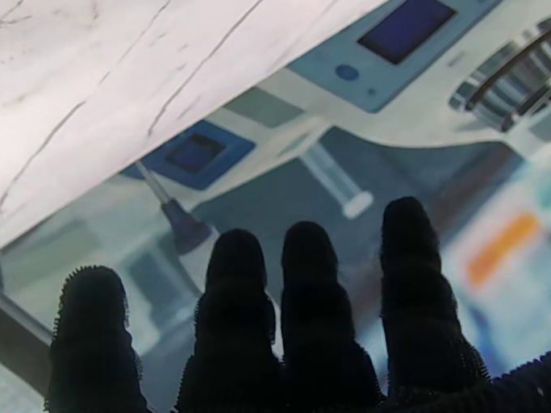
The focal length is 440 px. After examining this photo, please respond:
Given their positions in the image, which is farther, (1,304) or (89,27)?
(1,304)

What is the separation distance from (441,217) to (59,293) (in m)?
0.411

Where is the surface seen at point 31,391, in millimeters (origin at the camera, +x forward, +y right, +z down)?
(476, -230, 177)

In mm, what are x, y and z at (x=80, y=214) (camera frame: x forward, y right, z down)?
(509, -202, 8)

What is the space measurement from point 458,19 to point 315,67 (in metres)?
0.204

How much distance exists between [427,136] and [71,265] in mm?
418

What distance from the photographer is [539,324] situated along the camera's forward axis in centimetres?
44.9

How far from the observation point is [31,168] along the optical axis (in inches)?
8.01

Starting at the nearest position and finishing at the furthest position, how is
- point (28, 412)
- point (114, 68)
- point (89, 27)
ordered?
1. point (89, 27)
2. point (114, 68)
3. point (28, 412)

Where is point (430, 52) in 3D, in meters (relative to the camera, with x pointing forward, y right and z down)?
(0.534, 0.199, -0.198)

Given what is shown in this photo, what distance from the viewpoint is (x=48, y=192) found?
0.236m

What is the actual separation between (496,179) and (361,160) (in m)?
0.163

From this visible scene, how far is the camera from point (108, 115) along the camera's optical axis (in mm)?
201

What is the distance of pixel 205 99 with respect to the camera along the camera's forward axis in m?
0.246

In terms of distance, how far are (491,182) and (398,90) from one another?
160 mm

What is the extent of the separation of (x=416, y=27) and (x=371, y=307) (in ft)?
1.170

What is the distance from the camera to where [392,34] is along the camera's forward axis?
21.24 inches

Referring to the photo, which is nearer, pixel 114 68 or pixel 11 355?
pixel 114 68

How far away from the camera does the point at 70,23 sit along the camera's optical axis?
13.7cm

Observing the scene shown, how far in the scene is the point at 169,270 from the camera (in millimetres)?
493

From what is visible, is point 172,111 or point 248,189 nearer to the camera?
point 172,111

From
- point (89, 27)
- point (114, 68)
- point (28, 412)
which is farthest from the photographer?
point (28, 412)

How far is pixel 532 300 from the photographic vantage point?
1.491ft
